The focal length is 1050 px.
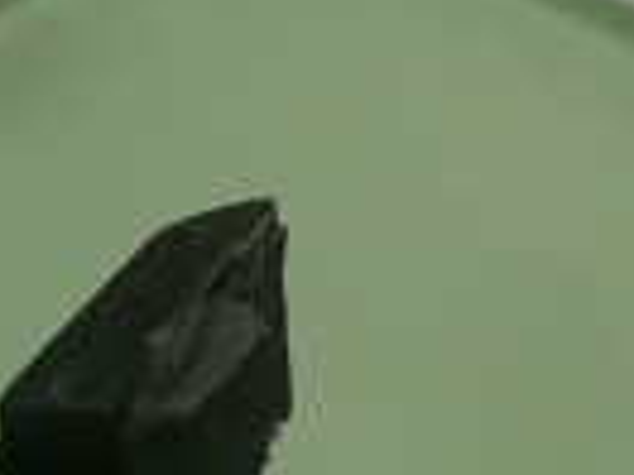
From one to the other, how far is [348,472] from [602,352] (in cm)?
6.1

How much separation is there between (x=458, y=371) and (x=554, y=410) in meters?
0.03

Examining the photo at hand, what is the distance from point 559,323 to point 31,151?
0.597 feet

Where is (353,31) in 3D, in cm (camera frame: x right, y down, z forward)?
(1.2, -6.4, 32.7)

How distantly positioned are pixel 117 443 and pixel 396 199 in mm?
209

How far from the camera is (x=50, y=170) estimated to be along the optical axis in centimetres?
33.1

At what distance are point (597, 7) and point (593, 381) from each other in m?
0.12

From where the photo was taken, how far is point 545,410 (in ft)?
0.73

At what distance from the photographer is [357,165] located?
0.29 metres

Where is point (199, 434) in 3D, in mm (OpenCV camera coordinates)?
(-8, 14, 78)

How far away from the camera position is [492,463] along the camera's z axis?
0.22 meters

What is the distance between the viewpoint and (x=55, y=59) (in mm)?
369

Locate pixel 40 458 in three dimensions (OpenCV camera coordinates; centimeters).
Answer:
(-1.7, 1.4, 7.2)

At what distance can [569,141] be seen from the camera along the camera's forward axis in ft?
0.88

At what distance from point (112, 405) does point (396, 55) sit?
0.832ft

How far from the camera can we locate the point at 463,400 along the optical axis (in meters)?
0.23

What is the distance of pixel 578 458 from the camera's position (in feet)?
0.70

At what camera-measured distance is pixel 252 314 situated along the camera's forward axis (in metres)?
0.09
